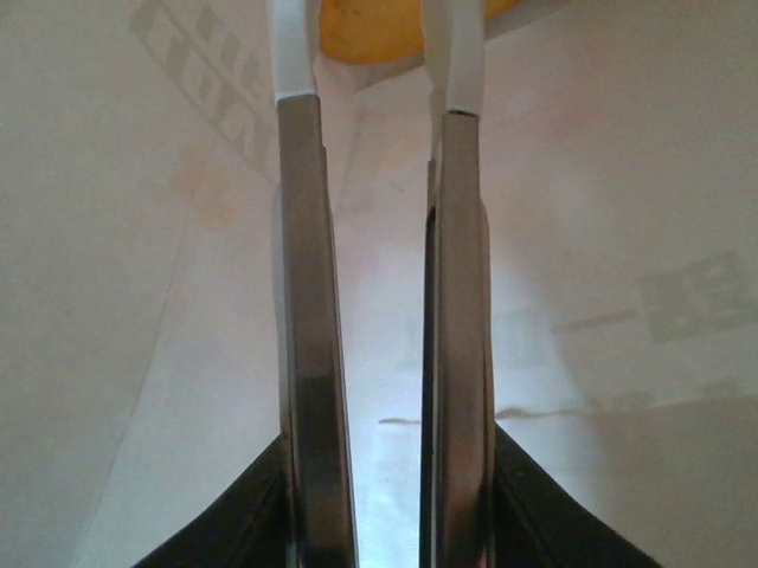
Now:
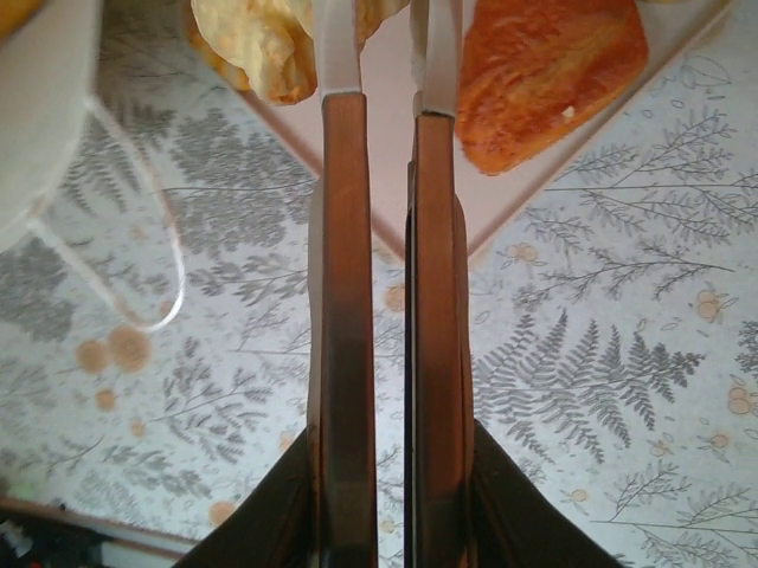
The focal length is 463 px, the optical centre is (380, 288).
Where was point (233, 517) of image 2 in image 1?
on the gripper
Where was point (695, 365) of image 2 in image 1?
out of view
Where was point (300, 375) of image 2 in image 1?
out of view
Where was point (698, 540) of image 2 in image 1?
out of view
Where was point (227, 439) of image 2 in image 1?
out of view
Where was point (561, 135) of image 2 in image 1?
out of view
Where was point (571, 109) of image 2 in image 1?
out of view
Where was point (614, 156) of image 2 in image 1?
out of view
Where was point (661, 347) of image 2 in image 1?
out of view
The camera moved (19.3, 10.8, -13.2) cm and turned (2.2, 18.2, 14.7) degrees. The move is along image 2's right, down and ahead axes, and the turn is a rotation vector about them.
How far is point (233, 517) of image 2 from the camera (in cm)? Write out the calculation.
Match in image 1: it moves with the camera, so can't triangulate
Depth by eye: about 6.3 cm
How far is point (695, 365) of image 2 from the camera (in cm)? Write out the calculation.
Match in image 1: out of view, so can't triangulate
Depth by eye: about 27.0 cm
